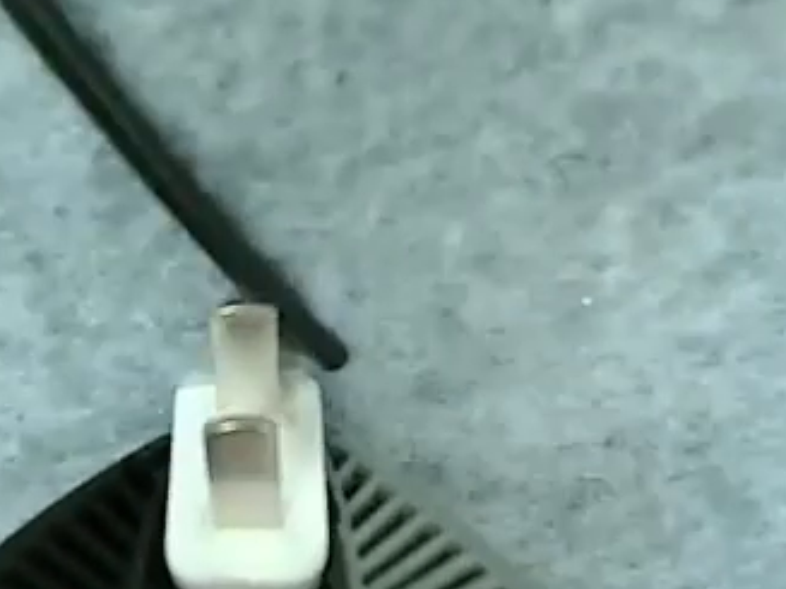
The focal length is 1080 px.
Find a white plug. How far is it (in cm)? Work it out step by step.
Position in the image: (251, 457)
Opposite edges: (169, 490), (325, 490)
Span in the image = 325 − 169 = 156 px
Real span ≈ 1.5 cm
Depth = focal length × real span ÷ span in the image = 1080 × 1.5 ÷ 156 = 10.4 cm
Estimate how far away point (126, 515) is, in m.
0.110
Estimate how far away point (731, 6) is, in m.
0.082
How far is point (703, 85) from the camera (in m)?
0.087
